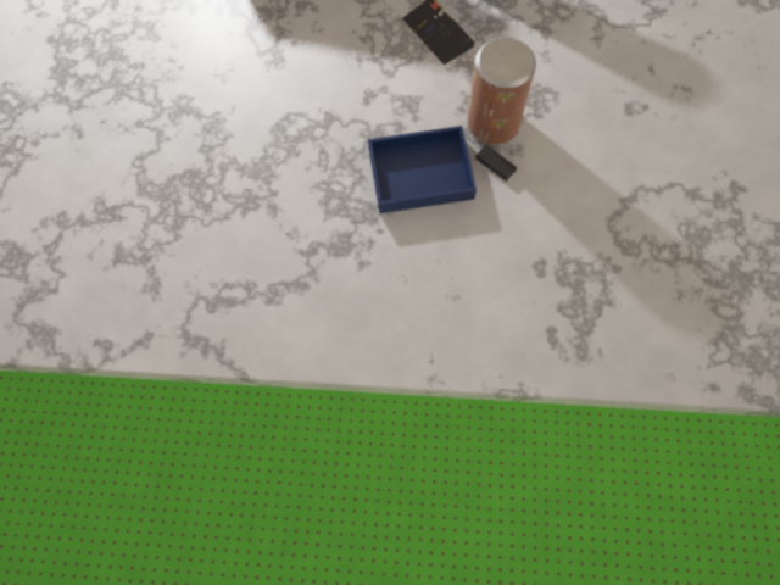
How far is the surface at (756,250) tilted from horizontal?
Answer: 0 degrees
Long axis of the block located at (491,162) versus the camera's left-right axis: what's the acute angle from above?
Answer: 42 degrees
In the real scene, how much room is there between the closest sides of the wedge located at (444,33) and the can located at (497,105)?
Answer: 2.9 in
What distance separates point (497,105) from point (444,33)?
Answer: 7.6 in
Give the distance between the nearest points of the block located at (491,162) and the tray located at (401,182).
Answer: 0.4 in
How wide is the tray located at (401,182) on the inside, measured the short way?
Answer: 3.2 in
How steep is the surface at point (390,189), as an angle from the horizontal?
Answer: 0 degrees
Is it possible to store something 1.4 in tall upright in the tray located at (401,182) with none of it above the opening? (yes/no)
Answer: no
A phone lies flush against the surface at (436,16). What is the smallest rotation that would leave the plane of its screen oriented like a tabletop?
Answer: 10 degrees
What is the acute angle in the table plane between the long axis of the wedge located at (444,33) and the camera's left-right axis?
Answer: 55 degrees
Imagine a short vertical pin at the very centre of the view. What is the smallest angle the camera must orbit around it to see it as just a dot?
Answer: 20 degrees
